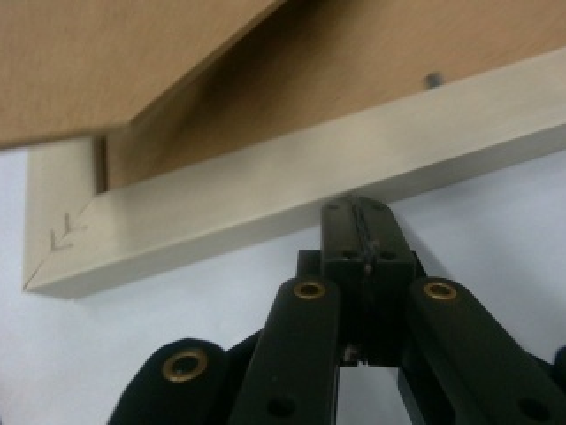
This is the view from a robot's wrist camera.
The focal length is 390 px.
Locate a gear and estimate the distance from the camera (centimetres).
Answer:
not in the image
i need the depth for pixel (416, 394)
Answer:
~6.9 cm
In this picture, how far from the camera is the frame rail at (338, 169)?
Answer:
~12.1 cm
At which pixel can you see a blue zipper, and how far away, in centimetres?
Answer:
not in view
